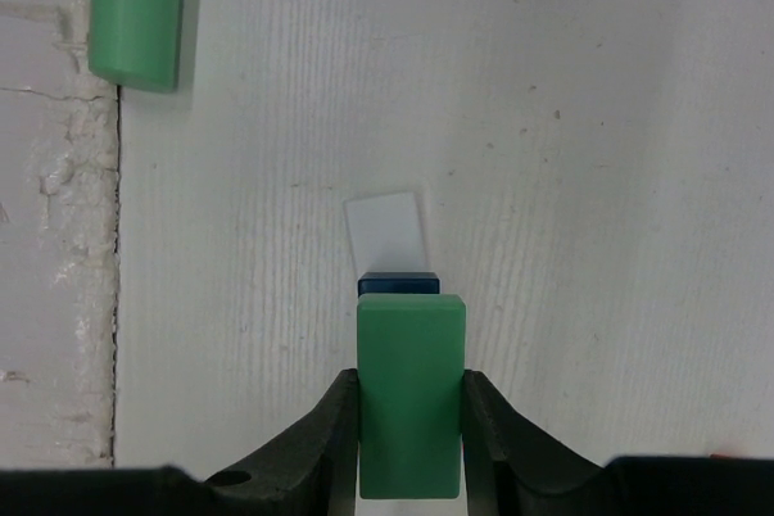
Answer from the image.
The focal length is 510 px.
Query: If the green block at (408, 333) is to end up where the green cylinder at (135, 25) is now, must it go right or left in the camera view?
Result: Left.
Query: Which side of the blue block at (375, 281), left or right in the image, would need padding to protect it from a sideways knock against the green cylinder at (135, 25)?
Result: Left.
